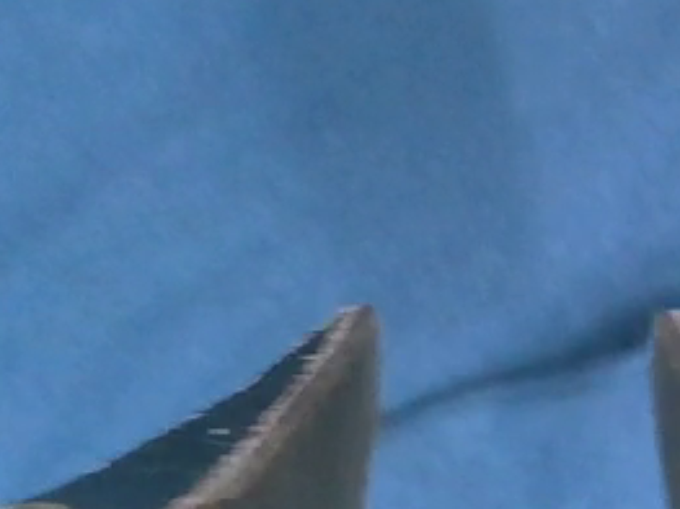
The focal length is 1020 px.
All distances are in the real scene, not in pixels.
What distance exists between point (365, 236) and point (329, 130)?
23mm

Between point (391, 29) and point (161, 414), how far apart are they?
0.10m

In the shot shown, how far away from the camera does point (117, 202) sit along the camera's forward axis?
222 millimetres

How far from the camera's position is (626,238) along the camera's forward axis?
0.20 m

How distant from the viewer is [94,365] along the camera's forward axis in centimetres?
23.8

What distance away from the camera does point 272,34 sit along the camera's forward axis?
0.21 m

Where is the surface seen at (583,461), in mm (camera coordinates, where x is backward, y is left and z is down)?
(-233, -56, 48)

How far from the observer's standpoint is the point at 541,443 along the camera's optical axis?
0.23 m

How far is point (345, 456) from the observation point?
12.7cm

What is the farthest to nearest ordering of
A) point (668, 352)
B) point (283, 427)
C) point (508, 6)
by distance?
point (508, 6)
point (668, 352)
point (283, 427)

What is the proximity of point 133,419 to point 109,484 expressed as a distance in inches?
6.17

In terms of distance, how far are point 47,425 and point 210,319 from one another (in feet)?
0.17

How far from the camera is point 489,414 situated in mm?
233

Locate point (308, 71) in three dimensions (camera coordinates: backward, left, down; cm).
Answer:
(-20.6, 0.6, -3.8)

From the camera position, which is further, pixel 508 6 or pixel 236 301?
pixel 236 301

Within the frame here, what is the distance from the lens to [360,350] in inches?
5.36

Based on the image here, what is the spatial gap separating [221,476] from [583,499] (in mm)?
167

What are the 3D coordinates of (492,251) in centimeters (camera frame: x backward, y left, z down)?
(-20.8, -3.1, -0.1)

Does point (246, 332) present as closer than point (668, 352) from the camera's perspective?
No

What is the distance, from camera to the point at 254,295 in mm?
223

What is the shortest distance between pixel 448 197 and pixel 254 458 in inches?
4.79

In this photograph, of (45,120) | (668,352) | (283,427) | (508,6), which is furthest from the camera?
(45,120)

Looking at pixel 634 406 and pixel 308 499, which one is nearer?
pixel 308 499
